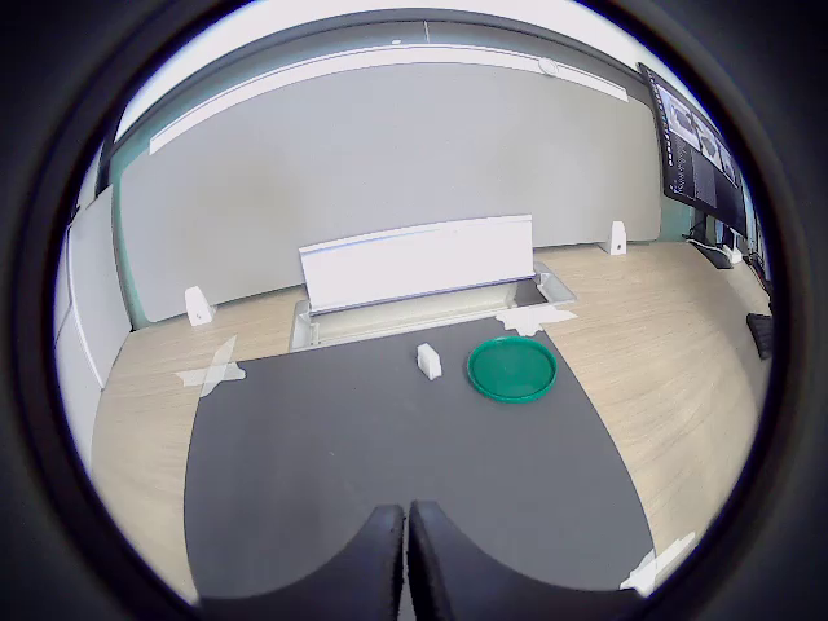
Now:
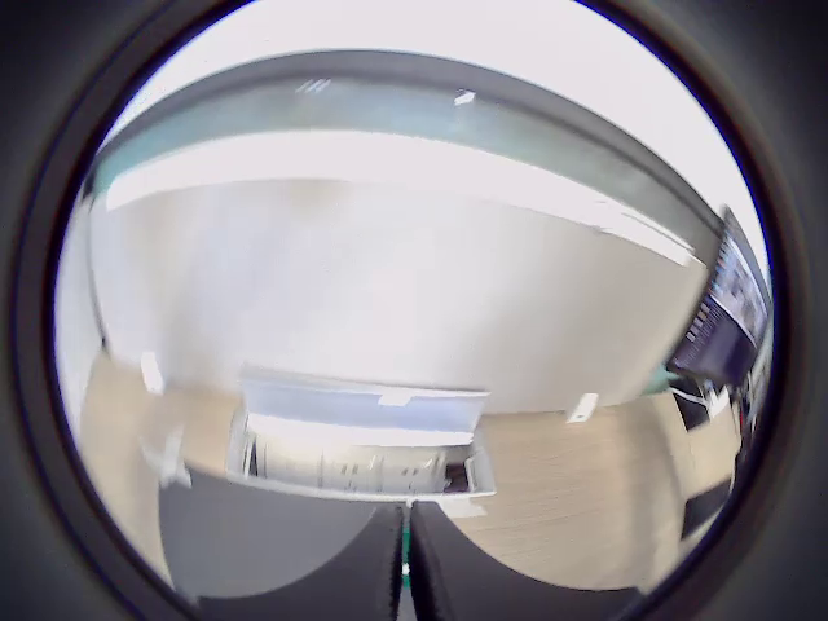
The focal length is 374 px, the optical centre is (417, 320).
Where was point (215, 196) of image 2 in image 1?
[278, 97]
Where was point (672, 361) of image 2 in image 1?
[668, 187]
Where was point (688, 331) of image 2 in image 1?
[666, 160]
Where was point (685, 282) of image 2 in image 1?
[638, 116]
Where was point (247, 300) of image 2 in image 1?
[309, 168]
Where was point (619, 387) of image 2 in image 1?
[636, 217]
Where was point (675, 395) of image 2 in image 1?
[694, 244]
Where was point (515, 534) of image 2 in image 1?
[611, 331]
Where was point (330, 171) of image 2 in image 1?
[365, 64]
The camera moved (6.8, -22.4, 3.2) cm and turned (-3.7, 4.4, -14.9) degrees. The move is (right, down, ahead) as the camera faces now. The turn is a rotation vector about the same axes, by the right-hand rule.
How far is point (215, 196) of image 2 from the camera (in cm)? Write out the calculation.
Match in image 1: (278, 97)
Lens distortion: too large to triangulate
Depth ≈ 26.2 cm
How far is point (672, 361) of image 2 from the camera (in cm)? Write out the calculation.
Match in image 1: (668, 187)
Lens distortion: too large to triangulate
Depth ≈ 44.3 cm
